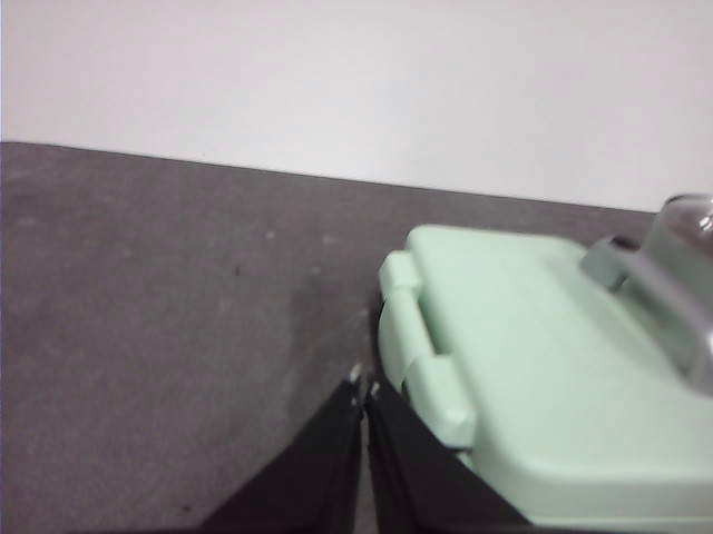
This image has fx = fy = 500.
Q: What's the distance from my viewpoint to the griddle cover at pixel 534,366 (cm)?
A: 29.4 cm
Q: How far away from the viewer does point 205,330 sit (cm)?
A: 40.8 cm
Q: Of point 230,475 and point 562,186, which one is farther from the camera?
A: point 562,186
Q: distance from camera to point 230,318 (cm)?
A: 42.6 cm
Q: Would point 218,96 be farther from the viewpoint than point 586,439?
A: yep
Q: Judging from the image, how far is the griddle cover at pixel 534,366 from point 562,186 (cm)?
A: 58.0 cm
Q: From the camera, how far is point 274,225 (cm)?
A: 58.1 cm
